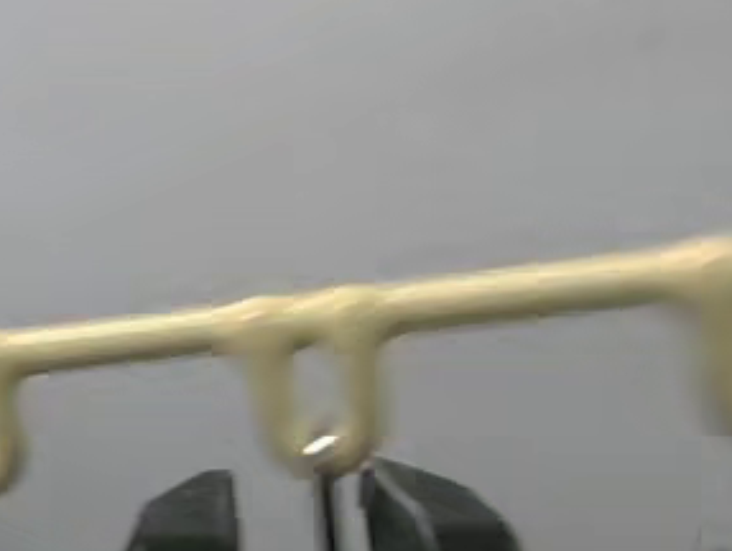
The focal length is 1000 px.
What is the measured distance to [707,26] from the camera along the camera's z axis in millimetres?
697

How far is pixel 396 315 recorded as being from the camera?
11.0 cm

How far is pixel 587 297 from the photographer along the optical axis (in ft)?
0.362

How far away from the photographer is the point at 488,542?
0.083 m

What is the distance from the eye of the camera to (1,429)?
11.7 centimetres
